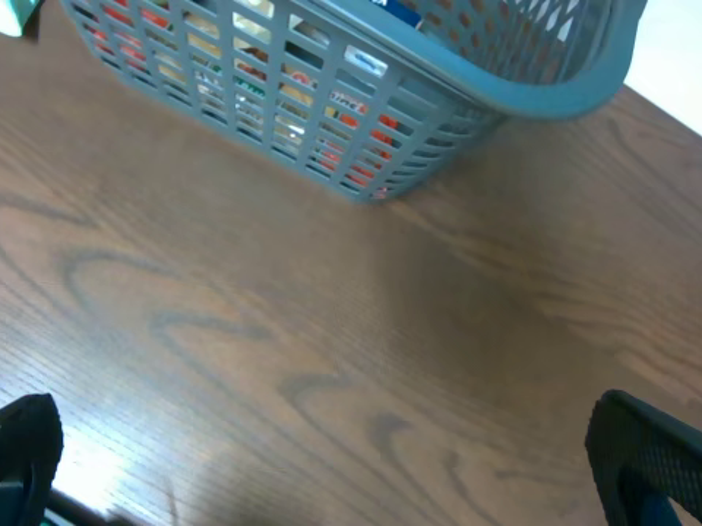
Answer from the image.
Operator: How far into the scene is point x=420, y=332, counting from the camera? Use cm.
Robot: 48.6 cm
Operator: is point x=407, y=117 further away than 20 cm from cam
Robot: yep
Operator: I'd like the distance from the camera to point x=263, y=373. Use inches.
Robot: 17.3 in
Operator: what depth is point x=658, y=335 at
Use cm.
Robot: 55.7 cm
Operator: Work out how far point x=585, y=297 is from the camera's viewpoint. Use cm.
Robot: 54.6 cm
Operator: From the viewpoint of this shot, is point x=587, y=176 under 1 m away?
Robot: yep
